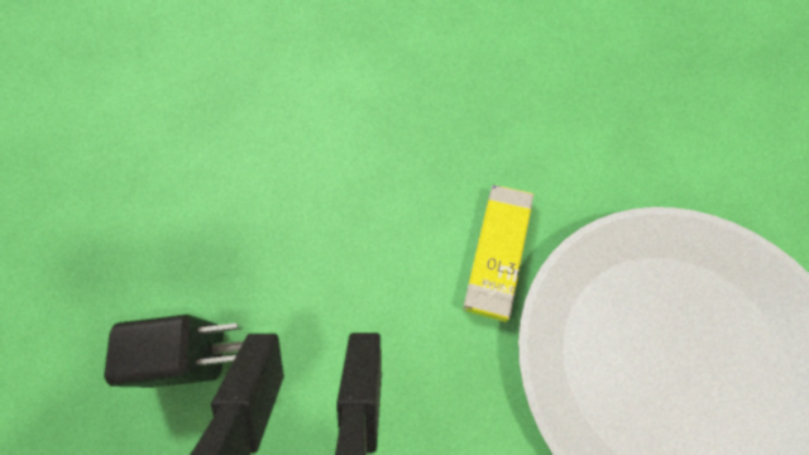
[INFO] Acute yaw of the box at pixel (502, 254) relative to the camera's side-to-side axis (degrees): 74
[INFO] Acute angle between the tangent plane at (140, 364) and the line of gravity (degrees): 89
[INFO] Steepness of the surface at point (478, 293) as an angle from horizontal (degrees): 0
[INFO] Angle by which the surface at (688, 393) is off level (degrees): 0
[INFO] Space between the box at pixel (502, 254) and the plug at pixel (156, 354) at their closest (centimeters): 9.3
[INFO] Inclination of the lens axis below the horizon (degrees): 69
